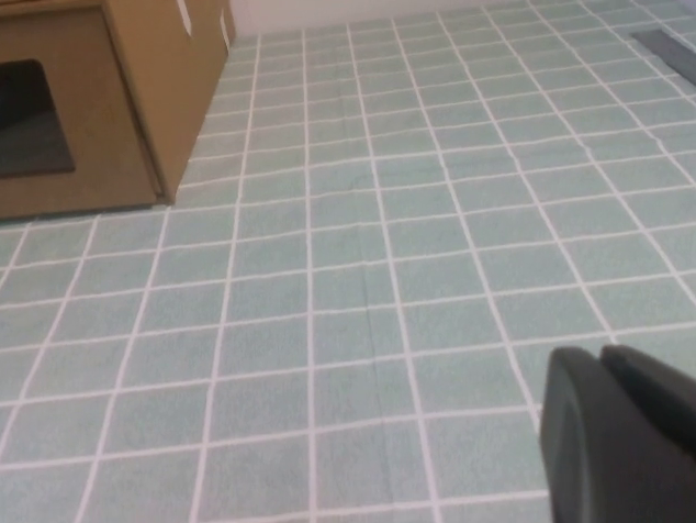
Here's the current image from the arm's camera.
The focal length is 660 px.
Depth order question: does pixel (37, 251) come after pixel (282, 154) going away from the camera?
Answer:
no
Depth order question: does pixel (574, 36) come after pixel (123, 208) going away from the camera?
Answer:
yes
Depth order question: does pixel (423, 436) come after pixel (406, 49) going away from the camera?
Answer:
no
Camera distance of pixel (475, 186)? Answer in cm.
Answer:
43 cm
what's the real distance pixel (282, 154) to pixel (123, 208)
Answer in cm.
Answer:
12 cm
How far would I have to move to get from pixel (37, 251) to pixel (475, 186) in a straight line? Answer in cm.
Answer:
28 cm
